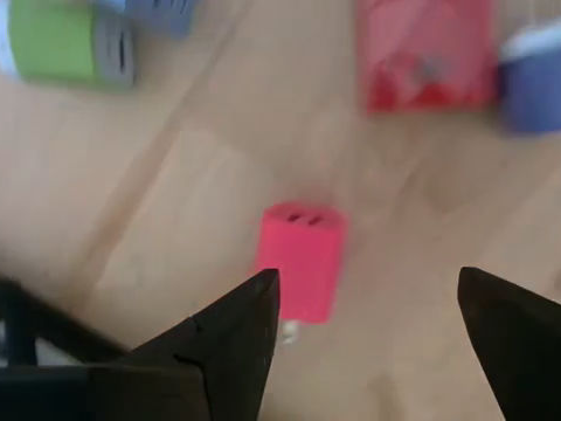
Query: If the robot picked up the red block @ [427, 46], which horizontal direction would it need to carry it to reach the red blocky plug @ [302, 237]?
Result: left
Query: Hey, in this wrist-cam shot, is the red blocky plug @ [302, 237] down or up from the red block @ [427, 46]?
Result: down
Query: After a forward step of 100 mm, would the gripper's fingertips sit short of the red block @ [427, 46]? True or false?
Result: false
